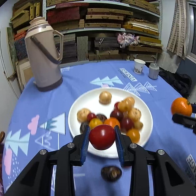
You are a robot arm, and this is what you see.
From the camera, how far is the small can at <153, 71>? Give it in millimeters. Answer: It's roughly 474 mm from the lens.
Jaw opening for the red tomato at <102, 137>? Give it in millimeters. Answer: Looks like 31 mm.
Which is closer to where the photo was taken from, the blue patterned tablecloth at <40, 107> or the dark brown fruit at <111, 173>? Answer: The nearer one is the dark brown fruit.
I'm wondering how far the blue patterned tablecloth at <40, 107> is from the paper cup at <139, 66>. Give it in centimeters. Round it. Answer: The distance is about 57 cm.
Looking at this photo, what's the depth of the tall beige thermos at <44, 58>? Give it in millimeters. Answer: I'd estimate 318 mm.
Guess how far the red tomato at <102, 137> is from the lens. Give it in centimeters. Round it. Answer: 10 cm from the camera.
